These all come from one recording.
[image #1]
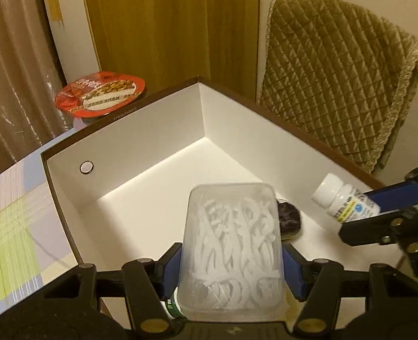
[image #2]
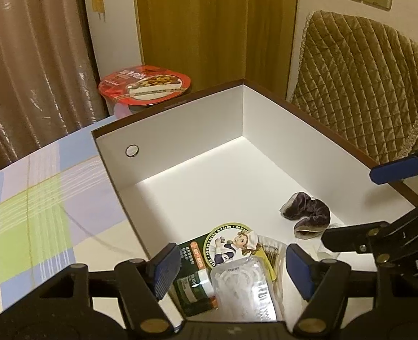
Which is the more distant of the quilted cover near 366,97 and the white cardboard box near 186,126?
The quilted cover.
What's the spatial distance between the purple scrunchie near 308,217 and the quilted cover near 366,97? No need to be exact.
447 millimetres.
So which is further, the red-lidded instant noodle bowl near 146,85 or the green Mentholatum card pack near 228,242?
The red-lidded instant noodle bowl.
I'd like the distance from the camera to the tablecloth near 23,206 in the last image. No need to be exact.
392 millimetres.
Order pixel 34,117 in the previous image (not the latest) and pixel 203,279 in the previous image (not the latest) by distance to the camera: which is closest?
Pixel 203,279 in the previous image (not the latest).
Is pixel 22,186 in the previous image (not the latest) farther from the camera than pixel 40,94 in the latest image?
No.
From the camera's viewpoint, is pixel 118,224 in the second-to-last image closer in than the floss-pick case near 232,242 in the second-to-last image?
No.
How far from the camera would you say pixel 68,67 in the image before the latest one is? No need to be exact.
929 millimetres.
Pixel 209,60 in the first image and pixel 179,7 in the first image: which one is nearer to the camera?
Pixel 179,7 in the first image.
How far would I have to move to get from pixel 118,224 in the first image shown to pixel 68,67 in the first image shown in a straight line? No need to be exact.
884 millimetres.
